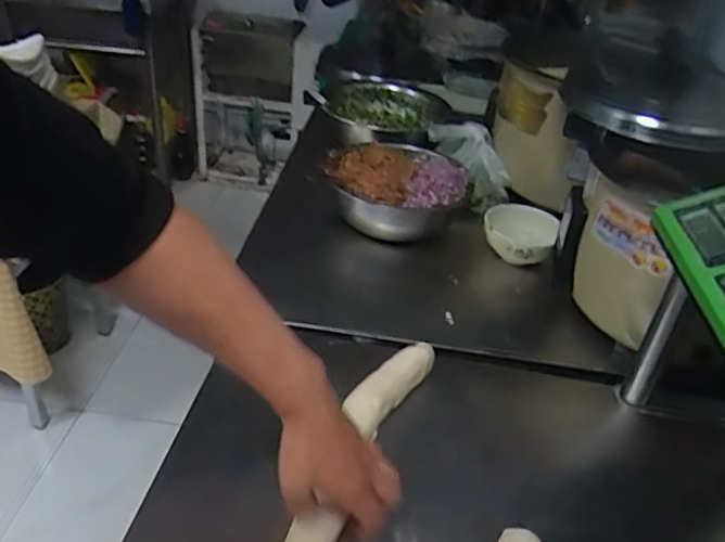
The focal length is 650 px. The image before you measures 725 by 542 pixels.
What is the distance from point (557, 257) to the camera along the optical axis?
0.963m

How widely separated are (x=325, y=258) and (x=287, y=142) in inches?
64.45

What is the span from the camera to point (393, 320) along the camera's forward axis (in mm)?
1105

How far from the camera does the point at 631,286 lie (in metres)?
0.821

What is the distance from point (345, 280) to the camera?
1120mm

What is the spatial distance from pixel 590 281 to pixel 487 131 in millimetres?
435

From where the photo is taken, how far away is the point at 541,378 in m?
0.843

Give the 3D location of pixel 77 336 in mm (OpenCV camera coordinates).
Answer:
(-859, 198, 1974)

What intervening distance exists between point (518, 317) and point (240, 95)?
198.1 centimetres

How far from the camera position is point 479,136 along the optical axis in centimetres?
123.0

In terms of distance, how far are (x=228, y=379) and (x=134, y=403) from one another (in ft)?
4.513

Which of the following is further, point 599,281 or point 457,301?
point 457,301

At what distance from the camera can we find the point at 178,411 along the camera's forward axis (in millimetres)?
1938

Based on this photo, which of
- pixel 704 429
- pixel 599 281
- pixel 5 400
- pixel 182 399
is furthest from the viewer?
pixel 182 399

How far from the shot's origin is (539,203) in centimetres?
118.5

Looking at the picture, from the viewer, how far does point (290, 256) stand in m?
1.143

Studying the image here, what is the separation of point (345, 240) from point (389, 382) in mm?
410

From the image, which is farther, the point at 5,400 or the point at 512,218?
the point at 5,400

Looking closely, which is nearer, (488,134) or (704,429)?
(704,429)

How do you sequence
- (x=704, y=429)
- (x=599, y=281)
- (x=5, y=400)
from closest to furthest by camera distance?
1. (x=704, y=429)
2. (x=599, y=281)
3. (x=5, y=400)

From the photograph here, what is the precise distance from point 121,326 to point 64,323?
16.4cm

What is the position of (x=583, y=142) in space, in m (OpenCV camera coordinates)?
(0.341, -0.199, 1.011)

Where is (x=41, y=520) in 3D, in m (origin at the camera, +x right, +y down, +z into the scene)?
(-0.790, 0.616, 1.611)
